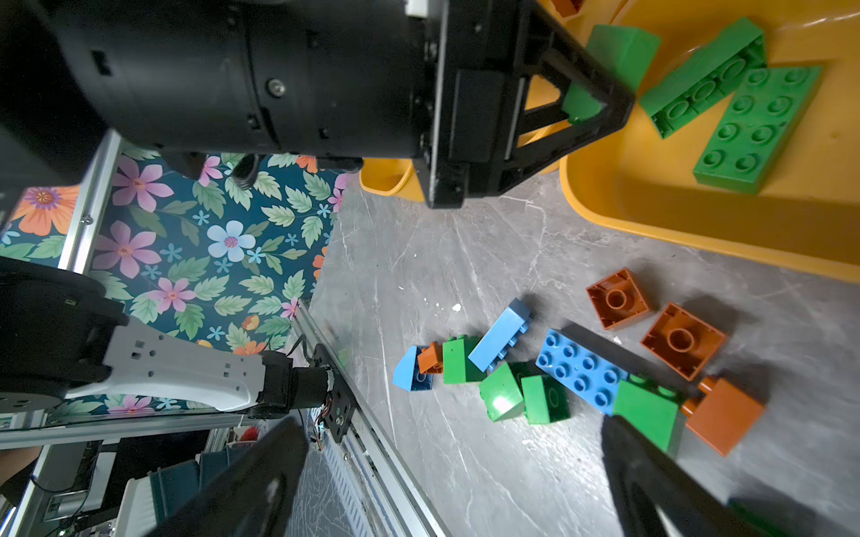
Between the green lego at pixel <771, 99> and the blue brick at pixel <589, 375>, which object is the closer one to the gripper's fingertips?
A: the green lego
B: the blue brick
B: the blue brick
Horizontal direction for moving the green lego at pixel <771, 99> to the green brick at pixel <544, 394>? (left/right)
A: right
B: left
B: left
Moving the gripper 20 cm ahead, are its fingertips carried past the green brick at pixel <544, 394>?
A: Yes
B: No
A: Yes
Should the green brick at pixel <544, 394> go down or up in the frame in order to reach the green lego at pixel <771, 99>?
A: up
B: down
A: up
